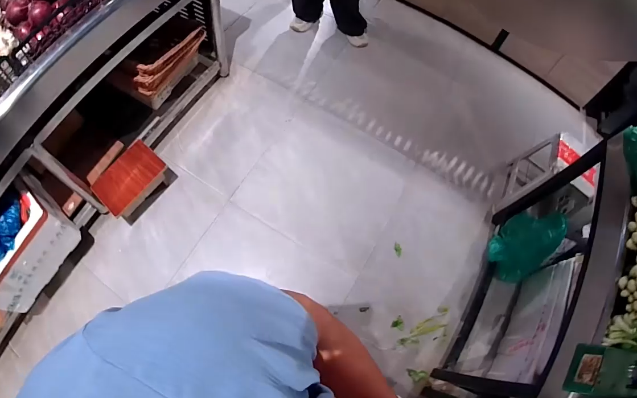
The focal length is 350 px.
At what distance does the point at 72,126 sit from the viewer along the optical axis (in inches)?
44.53

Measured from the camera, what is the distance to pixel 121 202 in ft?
3.649

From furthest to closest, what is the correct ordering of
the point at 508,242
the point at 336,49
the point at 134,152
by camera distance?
the point at 336,49 > the point at 508,242 > the point at 134,152

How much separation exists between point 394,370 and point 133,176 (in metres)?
1.281

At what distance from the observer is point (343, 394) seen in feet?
1.178

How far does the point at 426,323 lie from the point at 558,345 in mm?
699

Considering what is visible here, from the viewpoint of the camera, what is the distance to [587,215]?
122.5 centimetres

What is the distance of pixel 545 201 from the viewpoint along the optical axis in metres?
1.571

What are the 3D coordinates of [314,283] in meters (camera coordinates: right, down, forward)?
(-0.014, 0.339, 1.380)

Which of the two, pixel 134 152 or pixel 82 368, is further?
pixel 134 152

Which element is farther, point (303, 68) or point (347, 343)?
point (303, 68)

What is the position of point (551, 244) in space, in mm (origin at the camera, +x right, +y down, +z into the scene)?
(994, 230, 1242)

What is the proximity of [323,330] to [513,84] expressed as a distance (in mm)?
2237

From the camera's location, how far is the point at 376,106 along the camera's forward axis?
64.56 inches

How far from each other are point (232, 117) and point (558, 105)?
2.263 metres

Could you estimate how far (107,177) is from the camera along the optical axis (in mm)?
1157

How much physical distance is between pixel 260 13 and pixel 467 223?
1.531m

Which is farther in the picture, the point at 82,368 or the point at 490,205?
the point at 490,205

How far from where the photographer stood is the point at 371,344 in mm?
1319

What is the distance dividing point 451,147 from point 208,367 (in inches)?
67.33

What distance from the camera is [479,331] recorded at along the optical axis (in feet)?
4.454

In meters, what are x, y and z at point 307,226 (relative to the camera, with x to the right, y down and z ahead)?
(-0.045, 0.111, 1.401)

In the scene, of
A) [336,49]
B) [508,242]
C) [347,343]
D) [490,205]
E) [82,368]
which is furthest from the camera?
[336,49]
